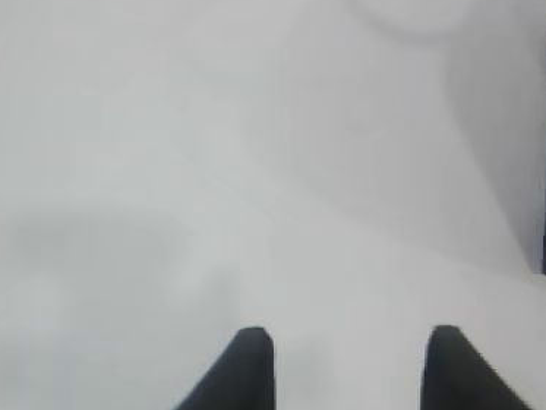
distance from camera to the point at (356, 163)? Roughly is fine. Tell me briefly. Depth: 17 in.
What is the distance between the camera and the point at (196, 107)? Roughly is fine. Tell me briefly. Maybe 19 in.
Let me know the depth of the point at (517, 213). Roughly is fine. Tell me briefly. Roughly 16 in from the viewpoint.
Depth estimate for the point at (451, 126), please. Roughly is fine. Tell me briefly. The point at (451, 126) sits about 17 in away.
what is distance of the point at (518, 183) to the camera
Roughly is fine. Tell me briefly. It's about 16 in away.
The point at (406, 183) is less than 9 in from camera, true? no
